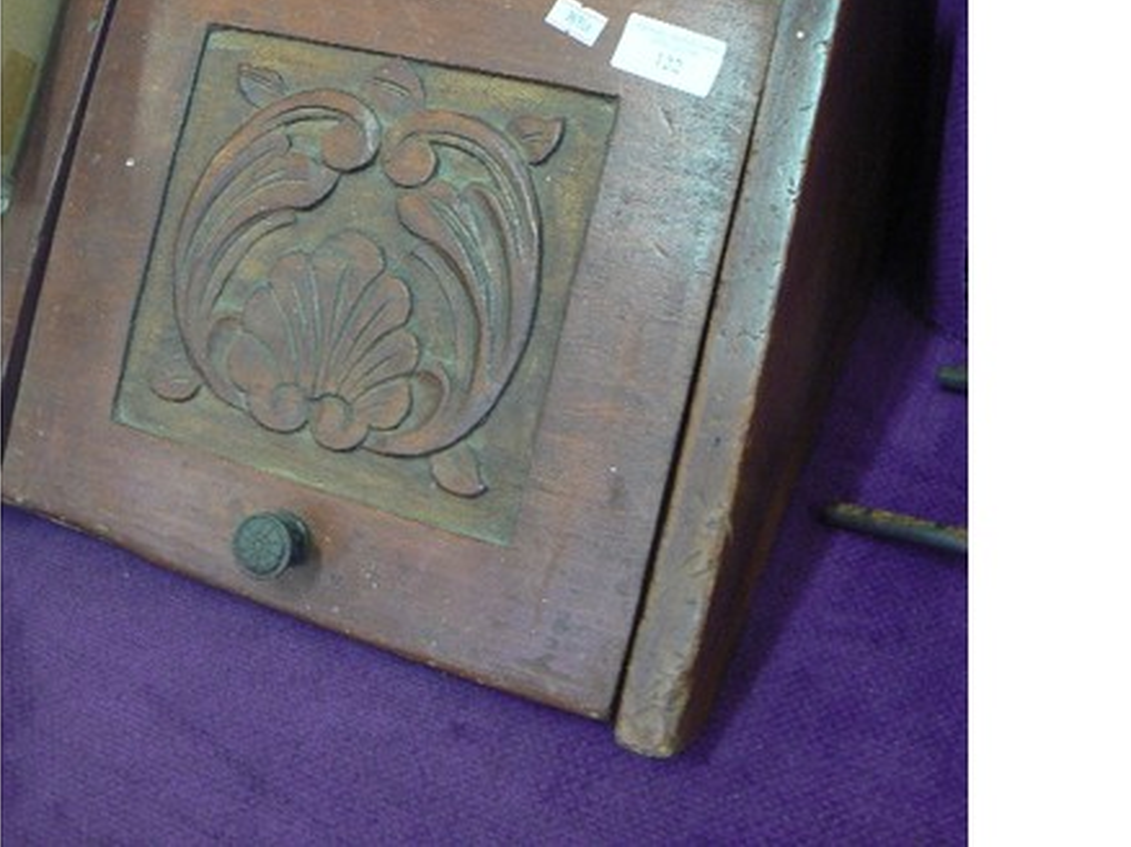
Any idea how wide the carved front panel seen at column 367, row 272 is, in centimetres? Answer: around 18.4 cm
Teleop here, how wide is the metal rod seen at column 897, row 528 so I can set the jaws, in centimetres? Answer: around 1.0 cm
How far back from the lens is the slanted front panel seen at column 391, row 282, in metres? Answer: around 0.876 m
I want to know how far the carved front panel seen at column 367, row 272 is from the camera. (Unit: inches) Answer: around 34.7 in
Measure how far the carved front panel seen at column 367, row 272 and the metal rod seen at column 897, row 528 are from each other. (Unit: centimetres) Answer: around 25.9 cm
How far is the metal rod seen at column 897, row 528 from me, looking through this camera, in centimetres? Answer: around 90.7 cm
